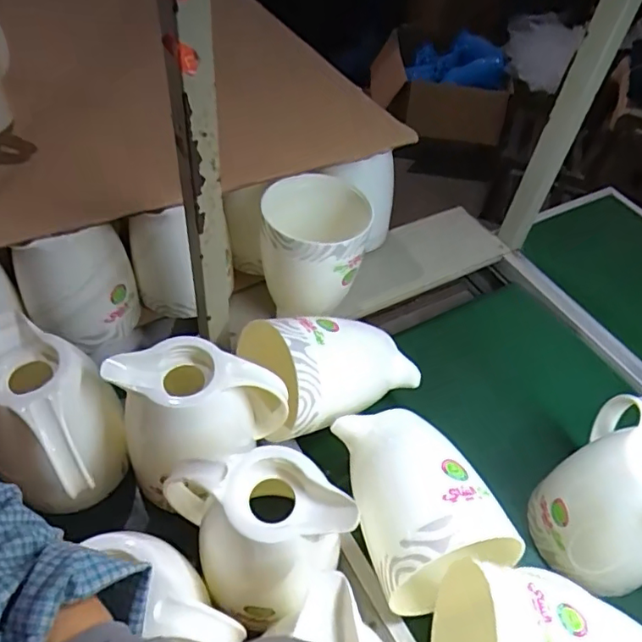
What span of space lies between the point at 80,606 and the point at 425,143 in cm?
210.6

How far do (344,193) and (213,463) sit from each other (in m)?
0.429

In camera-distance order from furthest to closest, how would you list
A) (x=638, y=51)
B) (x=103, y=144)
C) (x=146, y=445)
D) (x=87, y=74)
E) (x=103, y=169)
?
(x=638, y=51)
(x=103, y=169)
(x=103, y=144)
(x=87, y=74)
(x=146, y=445)

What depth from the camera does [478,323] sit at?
0.889 meters

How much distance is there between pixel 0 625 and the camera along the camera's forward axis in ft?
0.951

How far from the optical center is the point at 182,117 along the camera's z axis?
50.8 cm

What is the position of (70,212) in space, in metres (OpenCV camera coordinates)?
(-0.318, -0.138, 0.704)

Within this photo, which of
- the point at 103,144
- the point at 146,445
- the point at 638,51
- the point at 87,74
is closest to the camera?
the point at 146,445

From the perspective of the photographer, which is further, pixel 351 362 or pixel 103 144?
pixel 103 144

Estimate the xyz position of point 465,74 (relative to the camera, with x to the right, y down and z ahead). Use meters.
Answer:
(0.652, -1.116, 2.500)

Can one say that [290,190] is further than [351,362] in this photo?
Yes

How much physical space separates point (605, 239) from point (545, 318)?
0.344 metres

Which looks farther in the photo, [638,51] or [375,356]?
[638,51]

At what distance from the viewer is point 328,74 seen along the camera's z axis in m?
0.780

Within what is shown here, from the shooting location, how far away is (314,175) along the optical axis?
75.5 centimetres

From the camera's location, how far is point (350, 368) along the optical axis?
0.664 meters

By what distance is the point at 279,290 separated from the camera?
0.773 m

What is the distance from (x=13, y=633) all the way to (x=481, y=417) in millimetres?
720

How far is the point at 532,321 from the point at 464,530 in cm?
45.7

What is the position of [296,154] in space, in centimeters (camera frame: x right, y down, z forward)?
(-4.4, -30.4, 101.0)

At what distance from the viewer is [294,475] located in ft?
1.664

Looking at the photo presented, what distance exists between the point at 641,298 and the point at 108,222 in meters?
0.955

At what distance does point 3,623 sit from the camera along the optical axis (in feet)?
0.949
